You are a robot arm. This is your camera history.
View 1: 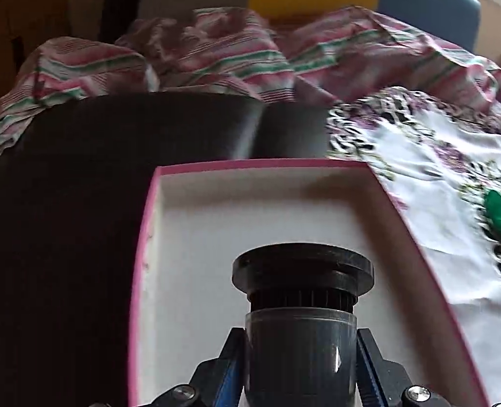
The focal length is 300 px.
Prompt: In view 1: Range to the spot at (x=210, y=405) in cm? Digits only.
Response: 7

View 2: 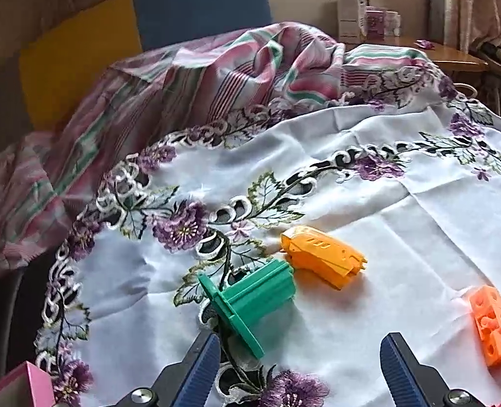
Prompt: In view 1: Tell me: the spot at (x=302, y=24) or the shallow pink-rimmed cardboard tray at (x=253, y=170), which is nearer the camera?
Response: shallow pink-rimmed cardboard tray at (x=253, y=170)

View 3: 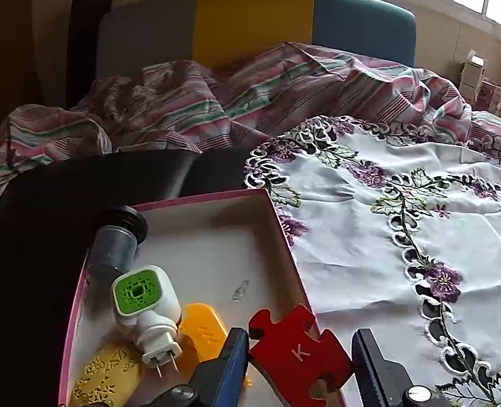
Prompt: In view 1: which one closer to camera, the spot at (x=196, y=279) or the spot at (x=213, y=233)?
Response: spot at (x=196, y=279)

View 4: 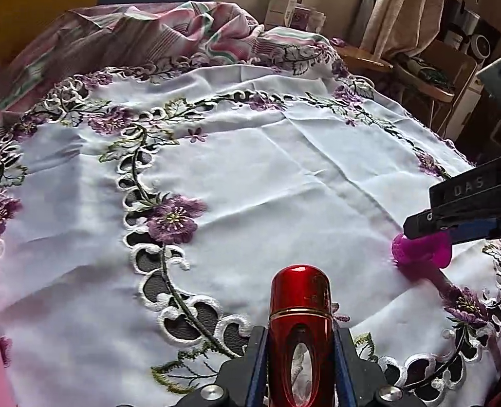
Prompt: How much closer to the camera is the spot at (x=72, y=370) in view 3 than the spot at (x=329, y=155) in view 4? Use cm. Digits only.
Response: 20

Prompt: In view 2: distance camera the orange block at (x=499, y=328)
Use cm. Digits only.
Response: 14

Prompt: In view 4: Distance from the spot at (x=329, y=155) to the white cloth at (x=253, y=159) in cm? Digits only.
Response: 10

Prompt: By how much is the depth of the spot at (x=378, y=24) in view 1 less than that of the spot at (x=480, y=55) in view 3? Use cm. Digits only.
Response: 42

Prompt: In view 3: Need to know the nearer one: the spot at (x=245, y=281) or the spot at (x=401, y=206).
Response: spot at (x=245, y=281)

